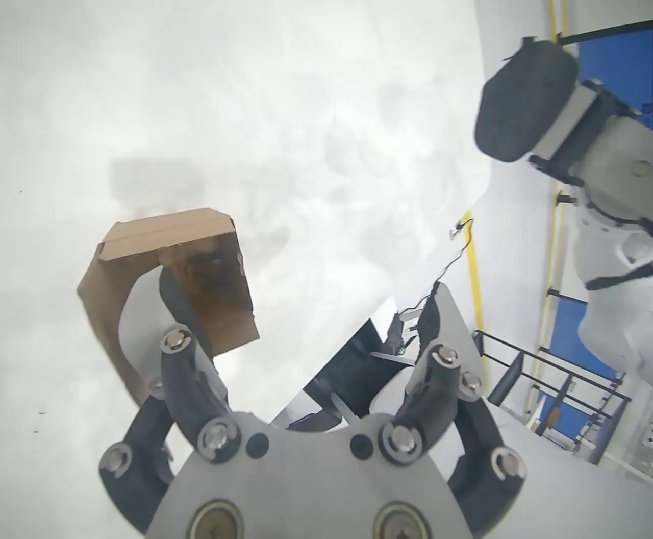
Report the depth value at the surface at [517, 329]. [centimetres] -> 282.8 cm from the camera.
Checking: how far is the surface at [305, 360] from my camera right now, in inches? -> Somewhere near 14.7 in.
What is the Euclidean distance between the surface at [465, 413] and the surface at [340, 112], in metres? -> 0.309 m or so.
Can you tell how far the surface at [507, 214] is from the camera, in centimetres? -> The depth is 192.2 cm.
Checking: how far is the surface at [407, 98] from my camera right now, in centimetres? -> Close to 32.5 cm.
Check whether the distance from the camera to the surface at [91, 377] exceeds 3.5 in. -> Yes.
